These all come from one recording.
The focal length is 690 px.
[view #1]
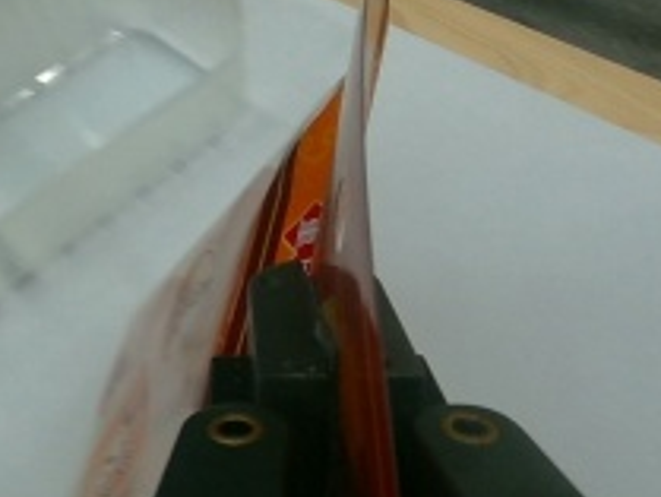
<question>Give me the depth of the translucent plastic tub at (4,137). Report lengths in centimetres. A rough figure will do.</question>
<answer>~40 cm.</answer>
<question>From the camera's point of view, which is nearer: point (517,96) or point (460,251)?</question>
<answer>Point (460,251).</answer>
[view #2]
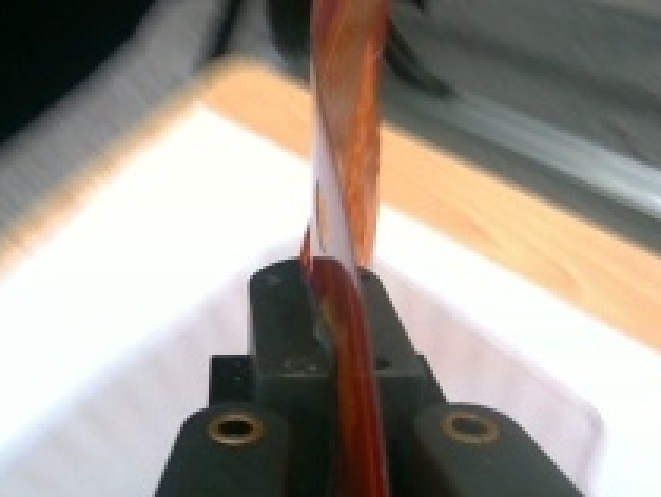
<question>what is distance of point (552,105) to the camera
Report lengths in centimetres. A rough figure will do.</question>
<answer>~134 cm.</answer>
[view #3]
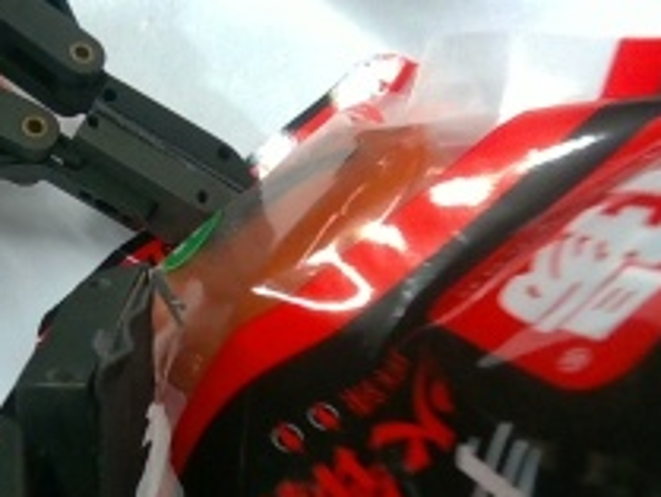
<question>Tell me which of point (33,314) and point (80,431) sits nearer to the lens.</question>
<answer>Point (80,431).</answer>
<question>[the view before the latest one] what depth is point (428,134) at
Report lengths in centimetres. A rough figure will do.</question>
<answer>~133 cm.</answer>
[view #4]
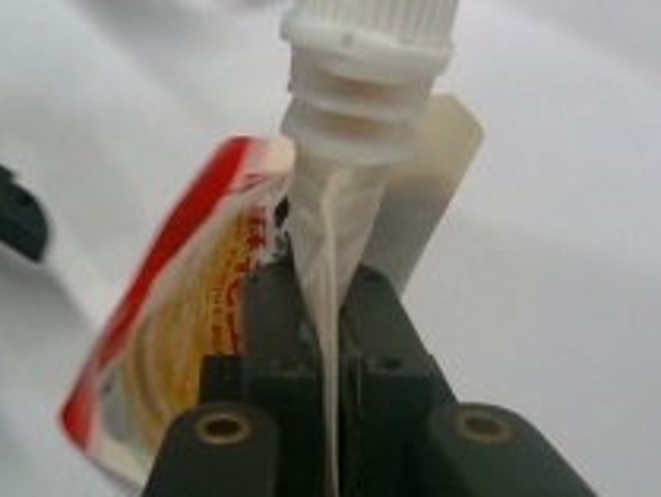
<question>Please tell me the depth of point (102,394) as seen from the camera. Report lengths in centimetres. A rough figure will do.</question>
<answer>~17 cm.</answer>
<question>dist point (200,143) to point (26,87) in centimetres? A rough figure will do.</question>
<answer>~8 cm.</answer>
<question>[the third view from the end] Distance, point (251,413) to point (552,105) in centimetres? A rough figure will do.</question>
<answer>~136 cm.</answer>
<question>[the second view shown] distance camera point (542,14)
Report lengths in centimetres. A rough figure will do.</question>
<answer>~151 cm.</answer>
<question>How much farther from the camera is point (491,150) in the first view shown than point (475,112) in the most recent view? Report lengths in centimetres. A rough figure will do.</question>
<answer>15 cm.</answer>
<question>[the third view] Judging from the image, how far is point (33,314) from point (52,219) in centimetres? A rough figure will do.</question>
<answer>~3 cm.</answer>
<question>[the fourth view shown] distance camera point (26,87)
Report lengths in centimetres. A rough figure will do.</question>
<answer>~26 cm.</answer>
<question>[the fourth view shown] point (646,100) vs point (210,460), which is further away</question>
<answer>Point (646,100).</answer>
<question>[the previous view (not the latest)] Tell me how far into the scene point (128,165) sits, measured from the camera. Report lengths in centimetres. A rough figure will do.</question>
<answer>~14 cm.</answer>
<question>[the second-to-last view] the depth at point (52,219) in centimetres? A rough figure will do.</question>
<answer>~18 cm.</answer>
